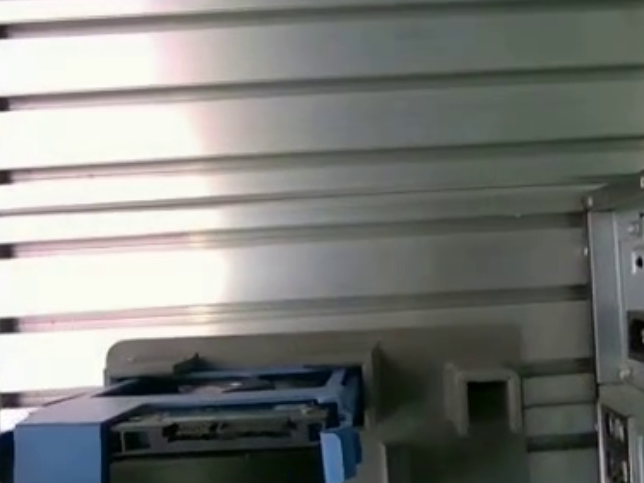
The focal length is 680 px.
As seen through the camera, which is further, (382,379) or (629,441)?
(382,379)

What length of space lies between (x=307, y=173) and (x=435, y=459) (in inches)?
6.54

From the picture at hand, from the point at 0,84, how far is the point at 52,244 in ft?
0.30

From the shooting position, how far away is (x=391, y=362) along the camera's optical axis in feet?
1.16

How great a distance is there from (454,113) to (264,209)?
0.377 feet

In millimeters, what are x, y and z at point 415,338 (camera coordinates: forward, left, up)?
(353, -49, -51)

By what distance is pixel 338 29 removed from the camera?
371mm

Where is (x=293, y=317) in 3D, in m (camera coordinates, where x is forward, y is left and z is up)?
(0.364, 0.014, -0.041)

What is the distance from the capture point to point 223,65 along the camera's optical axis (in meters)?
0.38

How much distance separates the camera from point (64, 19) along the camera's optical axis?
385 millimetres

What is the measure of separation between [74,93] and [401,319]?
215mm

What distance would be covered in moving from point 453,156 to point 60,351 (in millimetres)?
234

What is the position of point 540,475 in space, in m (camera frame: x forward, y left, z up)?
(0.348, -0.116, -0.125)

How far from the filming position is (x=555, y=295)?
354 mm

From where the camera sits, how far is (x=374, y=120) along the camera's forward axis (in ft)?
1.20

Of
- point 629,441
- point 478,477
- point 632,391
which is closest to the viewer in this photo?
point 629,441

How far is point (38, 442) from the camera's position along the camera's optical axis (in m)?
0.21

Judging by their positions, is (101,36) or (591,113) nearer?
(591,113)

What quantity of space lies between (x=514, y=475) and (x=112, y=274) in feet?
0.78

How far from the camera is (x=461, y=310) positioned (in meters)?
0.36

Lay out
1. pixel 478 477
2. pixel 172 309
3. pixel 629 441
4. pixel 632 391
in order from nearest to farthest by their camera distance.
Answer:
pixel 629 441 < pixel 632 391 < pixel 478 477 < pixel 172 309

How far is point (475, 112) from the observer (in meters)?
0.36
